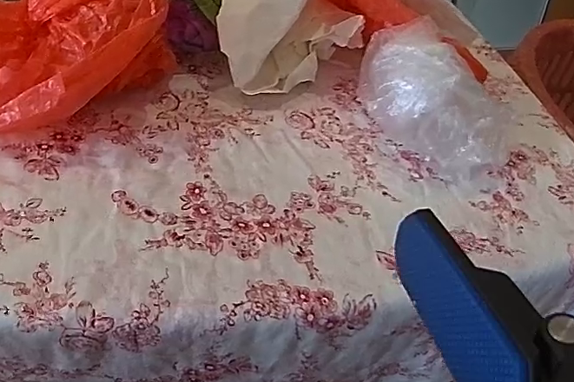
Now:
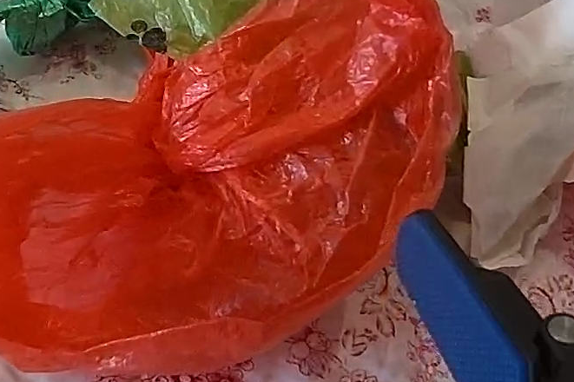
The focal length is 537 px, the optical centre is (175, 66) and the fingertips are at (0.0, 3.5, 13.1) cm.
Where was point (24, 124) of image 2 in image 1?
out of view
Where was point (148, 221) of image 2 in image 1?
[21, 57]
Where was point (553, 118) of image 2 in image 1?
out of view
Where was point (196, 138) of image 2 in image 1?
[37, 5]
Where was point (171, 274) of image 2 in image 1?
[30, 77]
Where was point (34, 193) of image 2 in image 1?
out of view
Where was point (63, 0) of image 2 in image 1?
out of view
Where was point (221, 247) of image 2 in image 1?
[50, 53]
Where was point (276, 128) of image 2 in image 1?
out of view
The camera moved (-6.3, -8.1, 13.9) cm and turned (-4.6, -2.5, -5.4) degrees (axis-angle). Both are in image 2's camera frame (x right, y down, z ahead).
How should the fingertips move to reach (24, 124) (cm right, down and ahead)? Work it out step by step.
Match in image 1: out of view, so can't triangulate
Depth ≈ 13.6 cm
Right of the camera = (x − centre x) × depth ÷ focal length = (24 − 175) × 13.6 ÷ 537 = -3.8 cm
Down from the camera = (y − centre y) × depth ÷ focal length = (124 − 66) × 13.6 ÷ 537 = 1.5 cm
Offset = (right, down, depth) − fingertips = (-3.8, 1.5, 13.6) − (0.0, 3.5, 13.1) = (-3.8, -2.0, 0.5) cm
Between the fingers? maybe
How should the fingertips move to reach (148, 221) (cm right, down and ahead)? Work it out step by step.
Match in image 1: (21, 57)
Lens distortion: small
Corrected for the turn = (21, 57) rotated by (4.6, 2.5, 5.4) degrees = (49, 1)
Shift in y = 1 − 221 = -220 px
Pixels from centre = 1 − 66 = -65 px
Depth = (focal length × move down − pixels from centre × move ahead) ÷ shift = (537 × (-8.1) − (-65) × 13.9) ÷ (-220) = (-4349.7 − (-903.5)) ÷ (-220) = -3446.2 ÷ (-220) = 15.7 cm
Right of the camera ≈ -0.8 cm
Down from the camera ≈ 4.7 cm
Offset = (right, down, depth) − fingertips = (-0.8, 4.7, 15.7) − (0.0, 3.5, 13.1) = (-0.8, 1.2, 2.6) cm
Between the fingers? no
